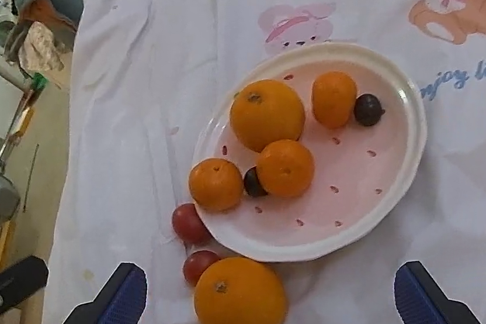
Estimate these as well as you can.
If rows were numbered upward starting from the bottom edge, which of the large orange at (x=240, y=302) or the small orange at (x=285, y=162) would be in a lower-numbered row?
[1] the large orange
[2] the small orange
[1] the large orange
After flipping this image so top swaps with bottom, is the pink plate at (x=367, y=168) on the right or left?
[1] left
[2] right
[2] right
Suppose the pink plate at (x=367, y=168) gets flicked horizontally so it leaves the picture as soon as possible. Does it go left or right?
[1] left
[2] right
[2] right
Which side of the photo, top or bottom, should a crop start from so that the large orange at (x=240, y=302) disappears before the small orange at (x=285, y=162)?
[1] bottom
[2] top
[1] bottom
